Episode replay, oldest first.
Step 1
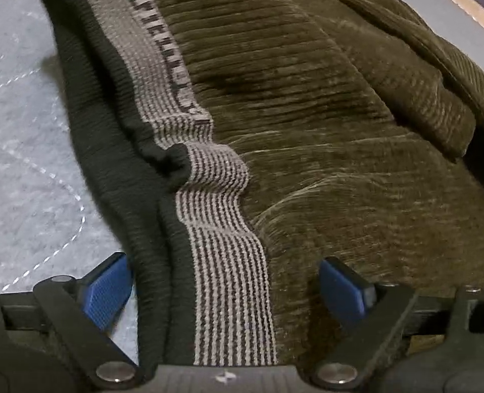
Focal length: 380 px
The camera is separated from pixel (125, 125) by 7.8 in.
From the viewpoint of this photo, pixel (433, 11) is 28.4 in away.
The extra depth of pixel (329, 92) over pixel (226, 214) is 3.0 in.
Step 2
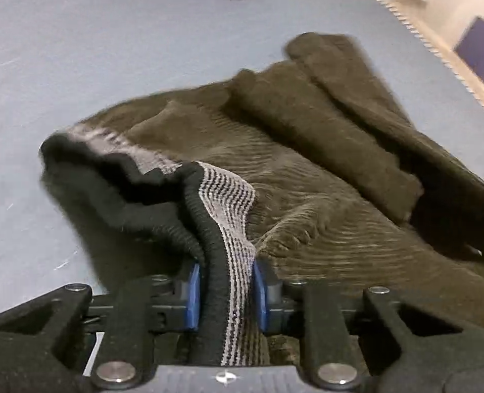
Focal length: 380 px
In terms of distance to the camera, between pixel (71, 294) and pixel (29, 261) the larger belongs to pixel (29, 261).
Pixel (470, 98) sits 40.0 in from the camera.
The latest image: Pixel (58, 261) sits 10.2 in from the camera.
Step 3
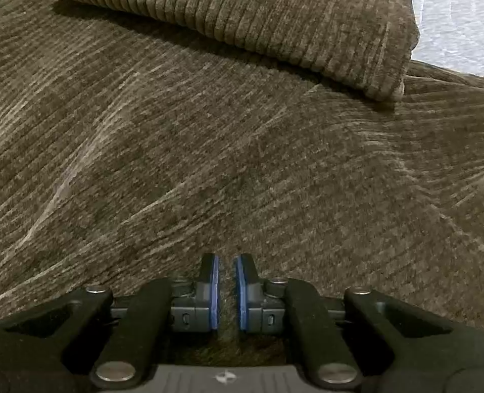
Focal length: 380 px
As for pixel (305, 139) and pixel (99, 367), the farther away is pixel (305, 139).
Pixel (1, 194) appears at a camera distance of 5.7 in.
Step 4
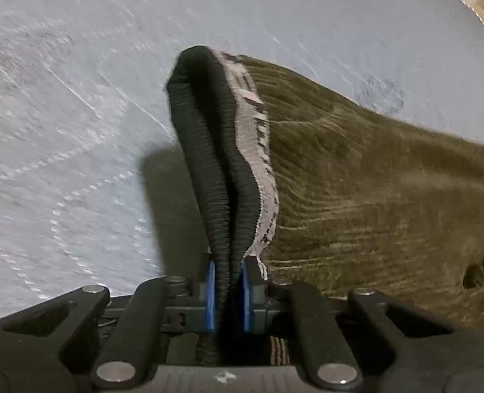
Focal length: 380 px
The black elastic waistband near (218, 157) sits 6.8 in from the camera.
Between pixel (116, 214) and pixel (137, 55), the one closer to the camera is pixel (116, 214).
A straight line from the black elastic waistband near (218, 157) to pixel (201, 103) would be 1.3 in long.
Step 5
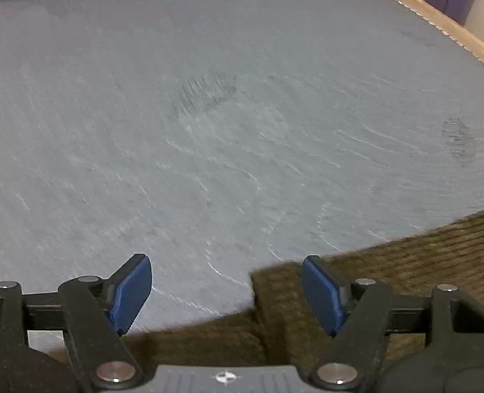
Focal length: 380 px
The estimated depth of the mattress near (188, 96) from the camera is 17.6 in.
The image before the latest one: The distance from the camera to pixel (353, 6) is 23.8 in.
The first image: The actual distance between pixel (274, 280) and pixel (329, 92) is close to 5.9 in.
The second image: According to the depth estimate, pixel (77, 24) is 18.1 in from the camera.
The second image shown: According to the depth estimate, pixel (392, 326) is 3.0 in from the camera.
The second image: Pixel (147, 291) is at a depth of 3.9 in.
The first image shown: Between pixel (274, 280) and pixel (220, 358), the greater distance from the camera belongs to pixel (274, 280).
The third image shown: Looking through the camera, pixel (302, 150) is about 7.0 in away.
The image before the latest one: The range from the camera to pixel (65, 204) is 8.7 in.
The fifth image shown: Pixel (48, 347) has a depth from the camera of 8.1 in.
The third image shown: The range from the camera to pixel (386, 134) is 7.6 in.
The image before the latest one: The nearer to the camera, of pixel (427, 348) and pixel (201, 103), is pixel (427, 348).
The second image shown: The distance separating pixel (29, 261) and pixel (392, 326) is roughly 10.1 in.
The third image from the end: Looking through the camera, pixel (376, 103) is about 7.9 in away.
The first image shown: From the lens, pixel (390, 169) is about 10.1 in away.
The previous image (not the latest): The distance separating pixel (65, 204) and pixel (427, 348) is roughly 8.5 in.
